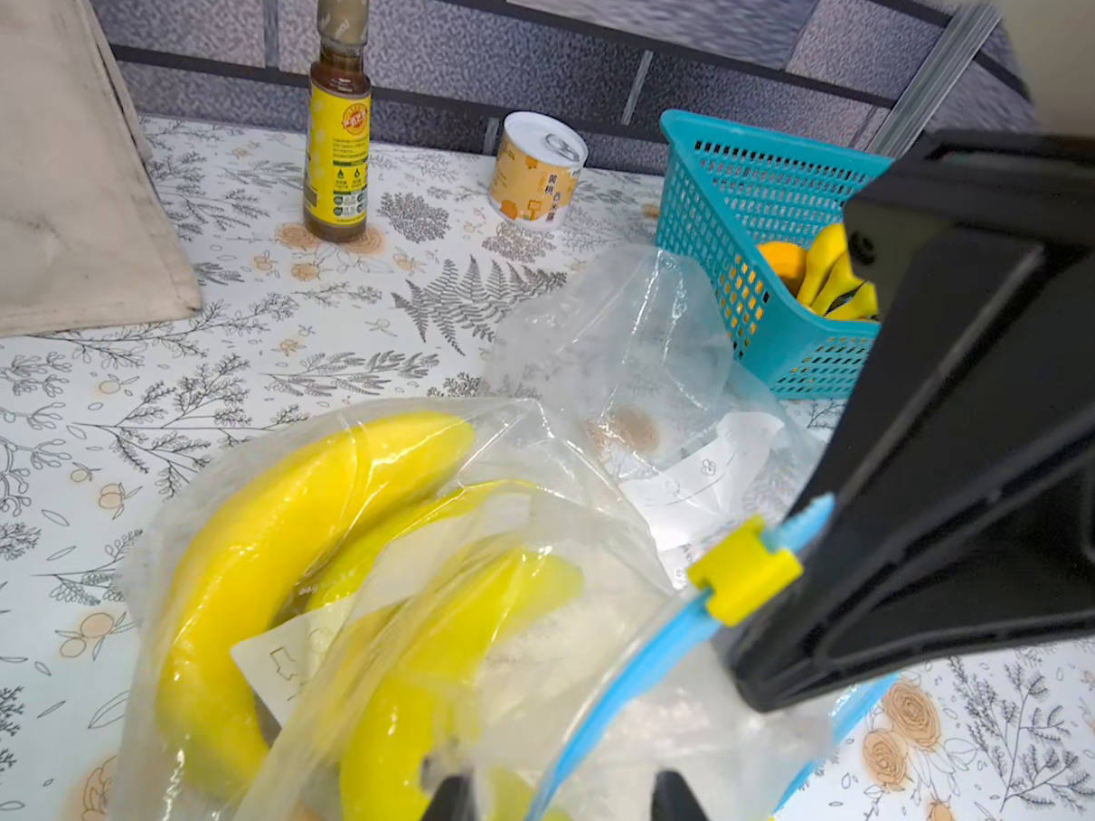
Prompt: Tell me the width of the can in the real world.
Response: Best guess: 2.8 inches.

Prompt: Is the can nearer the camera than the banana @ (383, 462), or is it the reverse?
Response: The banana, I think.

